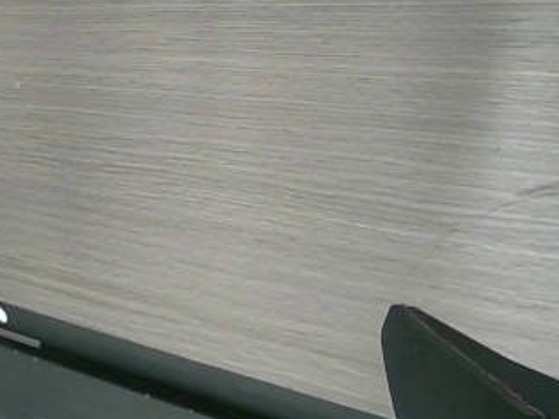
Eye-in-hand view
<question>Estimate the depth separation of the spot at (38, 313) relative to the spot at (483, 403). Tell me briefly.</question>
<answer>Around 16.7 inches, I think.</answer>
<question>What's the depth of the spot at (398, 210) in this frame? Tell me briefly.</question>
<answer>I'd estimate 15.0 inches.</answer>
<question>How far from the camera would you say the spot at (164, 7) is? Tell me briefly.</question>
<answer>15.9 inches.</answer>
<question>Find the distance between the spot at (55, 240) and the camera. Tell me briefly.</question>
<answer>Around 19.3 inches.</answer>
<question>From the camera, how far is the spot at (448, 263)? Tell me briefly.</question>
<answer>14.8 inches or so.</answer>
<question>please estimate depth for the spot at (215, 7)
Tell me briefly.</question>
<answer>Approximately 15.4 inches.</answer>
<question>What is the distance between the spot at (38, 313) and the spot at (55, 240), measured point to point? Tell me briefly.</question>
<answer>About 2.9 inches apart.</answer>
